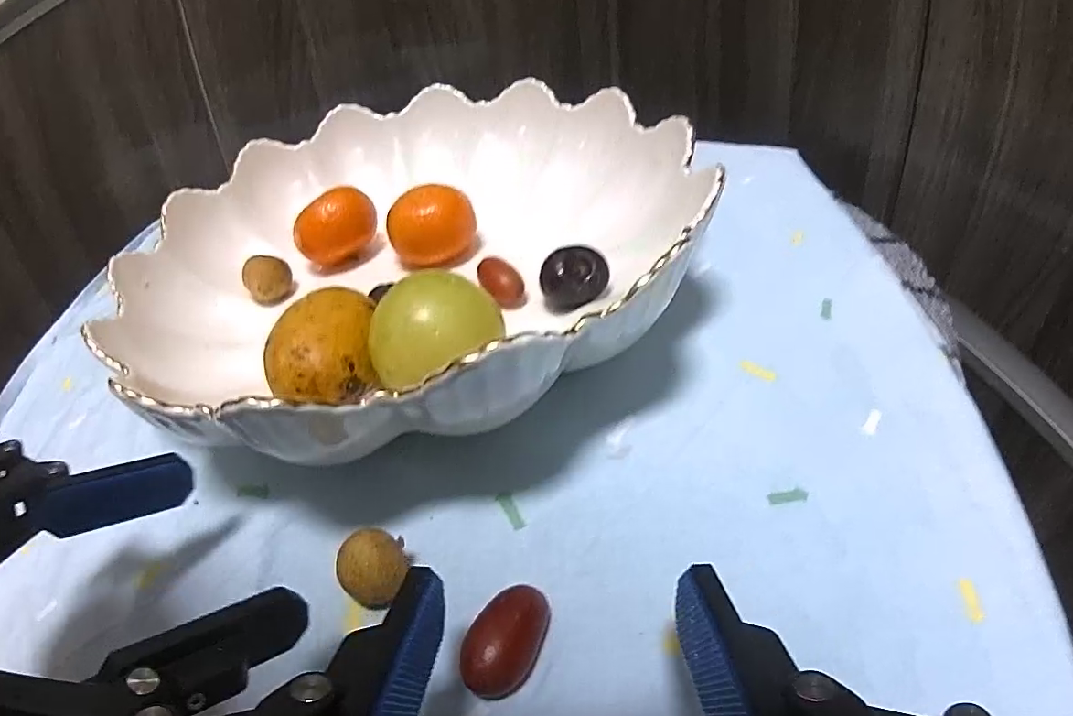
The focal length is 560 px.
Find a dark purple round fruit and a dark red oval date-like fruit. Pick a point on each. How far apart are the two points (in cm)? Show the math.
Dark purple round fruit: pixel (574, 276), depth ≈ 22.1 cm
Dark red oval date-like fruit: pixel (503, 641), depth ≈ 13.7 cm
Difference across the image ≈ 11.7 cm
Depth difference = 22.1 - 13.7 = 8.4 cm
Straight-line distance = sqrt(difference across the image^2 + depth difference^2) = sqrt(11.7^2 + 8.4^2) = 14.4 cm
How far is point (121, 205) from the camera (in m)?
0.406
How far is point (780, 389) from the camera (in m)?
0.204
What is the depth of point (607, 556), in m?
0.166
